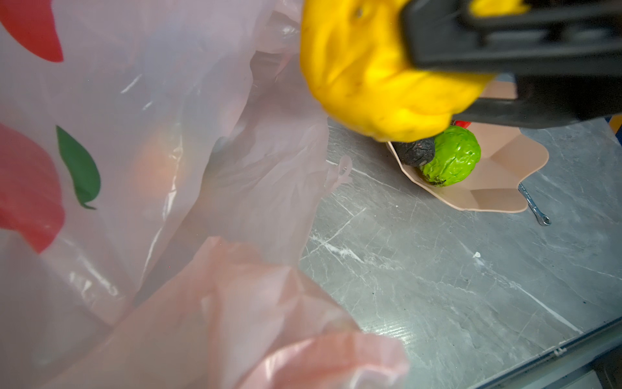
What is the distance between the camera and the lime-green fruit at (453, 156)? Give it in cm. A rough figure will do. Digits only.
25

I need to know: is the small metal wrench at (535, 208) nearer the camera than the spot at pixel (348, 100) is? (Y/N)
N

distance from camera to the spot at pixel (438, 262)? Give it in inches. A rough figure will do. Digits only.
11

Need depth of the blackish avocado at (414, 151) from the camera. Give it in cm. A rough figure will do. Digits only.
24

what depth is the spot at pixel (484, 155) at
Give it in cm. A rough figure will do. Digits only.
33

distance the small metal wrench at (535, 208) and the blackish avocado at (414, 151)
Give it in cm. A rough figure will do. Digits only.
28

